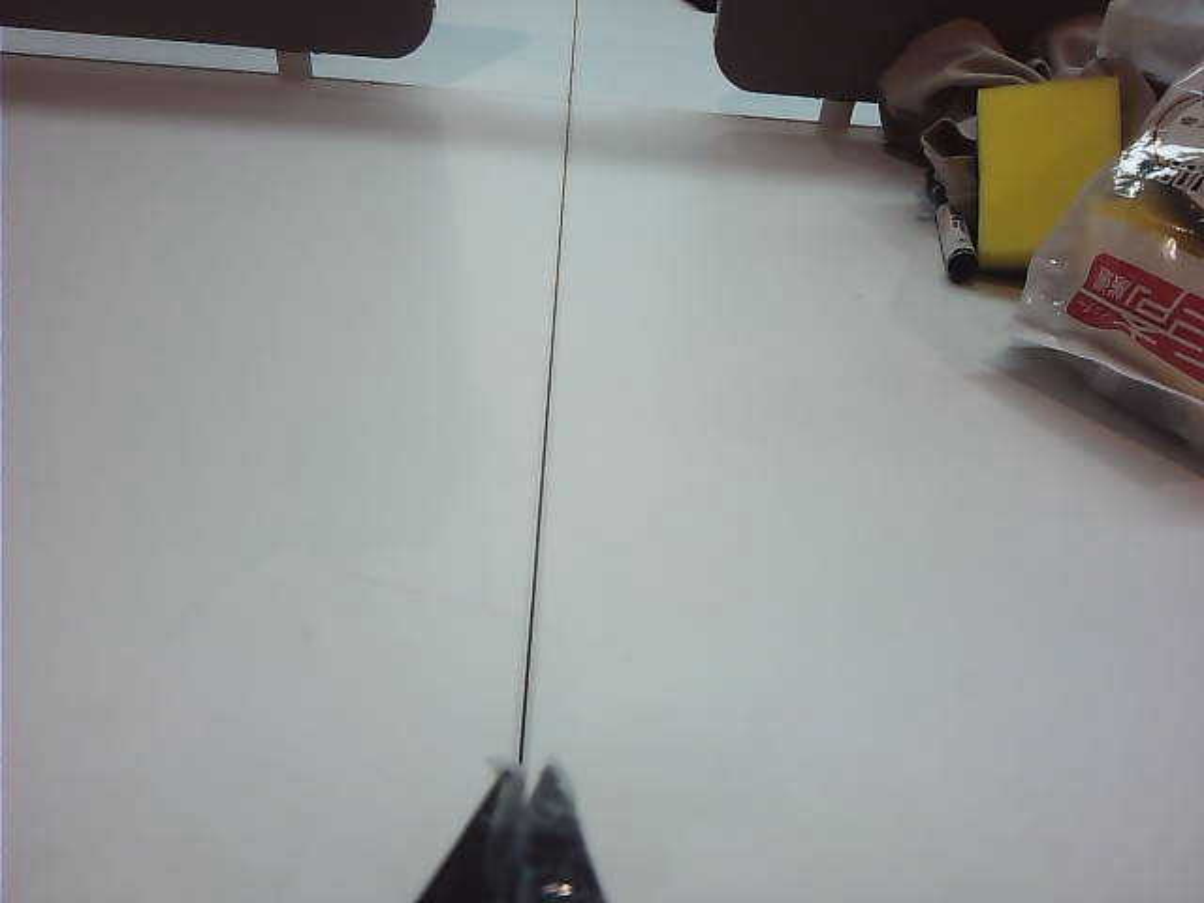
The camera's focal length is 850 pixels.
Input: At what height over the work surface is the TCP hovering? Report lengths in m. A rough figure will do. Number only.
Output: 0.11
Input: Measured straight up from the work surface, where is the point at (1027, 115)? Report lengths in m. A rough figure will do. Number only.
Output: 0.07
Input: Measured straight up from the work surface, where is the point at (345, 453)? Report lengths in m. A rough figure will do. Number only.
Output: 0.00
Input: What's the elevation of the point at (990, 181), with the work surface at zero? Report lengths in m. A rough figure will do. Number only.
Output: 0.04
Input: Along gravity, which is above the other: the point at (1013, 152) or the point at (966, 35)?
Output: point at (966, 35)
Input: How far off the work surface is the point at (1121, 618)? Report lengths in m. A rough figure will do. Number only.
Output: 0.00
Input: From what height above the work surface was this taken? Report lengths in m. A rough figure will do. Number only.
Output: 0.20
